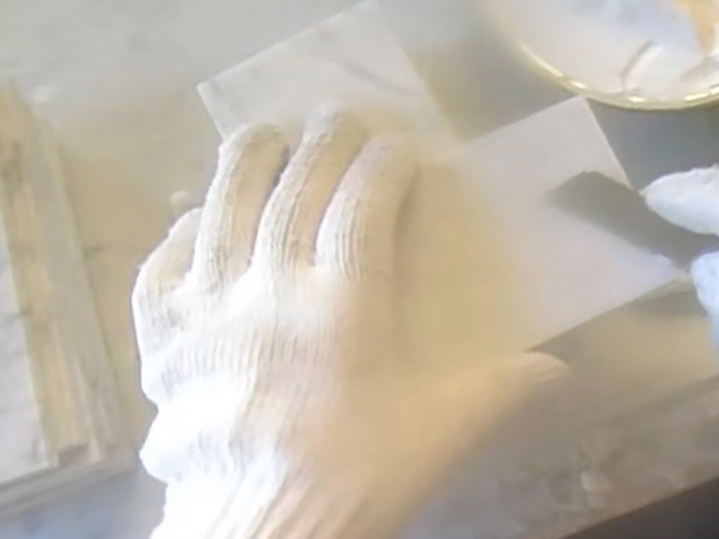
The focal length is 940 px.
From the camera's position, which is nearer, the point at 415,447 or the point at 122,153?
the point at 415,447

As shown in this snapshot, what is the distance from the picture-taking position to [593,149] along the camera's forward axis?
1.059ft

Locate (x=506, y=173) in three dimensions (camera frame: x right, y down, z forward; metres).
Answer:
(0.053, -0.034, 0.331)

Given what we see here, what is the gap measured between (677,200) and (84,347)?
23.0 centimetres

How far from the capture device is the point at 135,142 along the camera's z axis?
0.429 metres

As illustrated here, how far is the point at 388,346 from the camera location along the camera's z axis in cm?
29.7

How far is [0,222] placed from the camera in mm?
374

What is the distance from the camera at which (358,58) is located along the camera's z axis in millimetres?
361

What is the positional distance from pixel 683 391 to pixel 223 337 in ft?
0.621

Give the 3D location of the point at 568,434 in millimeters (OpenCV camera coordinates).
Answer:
(85, 66, 378)

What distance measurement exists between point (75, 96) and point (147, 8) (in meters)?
0.053

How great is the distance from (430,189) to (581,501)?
145 mm

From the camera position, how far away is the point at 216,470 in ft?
0.938

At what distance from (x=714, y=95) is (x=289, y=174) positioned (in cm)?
17.0

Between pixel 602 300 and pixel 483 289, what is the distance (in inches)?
1.62

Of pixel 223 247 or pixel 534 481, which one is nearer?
pixel 223 247

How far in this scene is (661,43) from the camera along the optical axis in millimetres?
357

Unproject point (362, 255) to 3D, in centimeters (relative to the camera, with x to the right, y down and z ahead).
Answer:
(0.2, -0.5, 30.0)

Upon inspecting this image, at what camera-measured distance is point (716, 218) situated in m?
0.287

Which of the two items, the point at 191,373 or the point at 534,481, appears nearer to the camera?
the point at 191,373

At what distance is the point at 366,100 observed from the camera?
0.353 m

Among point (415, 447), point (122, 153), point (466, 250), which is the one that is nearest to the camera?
point (415, 447)

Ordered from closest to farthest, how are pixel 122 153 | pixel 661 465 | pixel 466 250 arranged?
pixel 466 250 < pixel 661 465 < pixel 122 153
